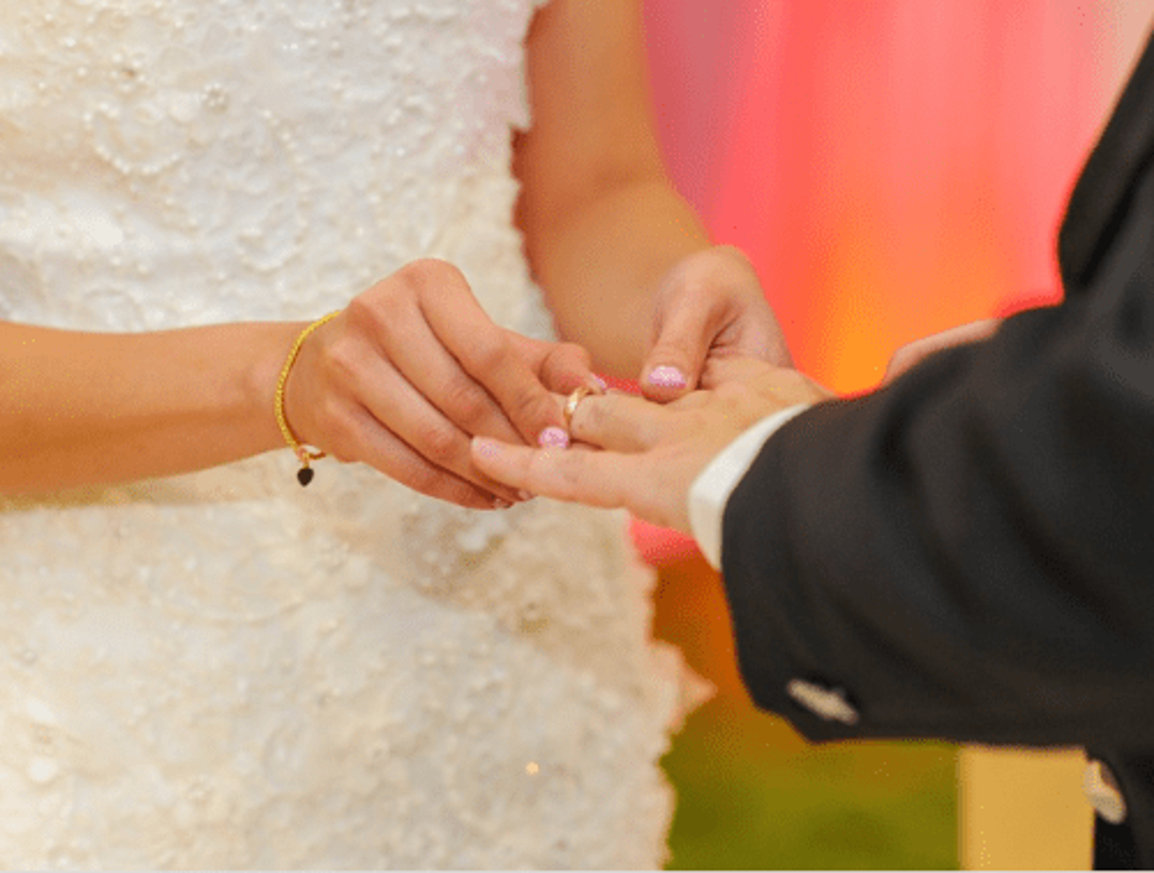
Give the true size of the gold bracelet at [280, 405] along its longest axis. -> 2.9 inches
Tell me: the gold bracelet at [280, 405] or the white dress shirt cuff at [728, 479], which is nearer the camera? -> the white dress shirt cuff
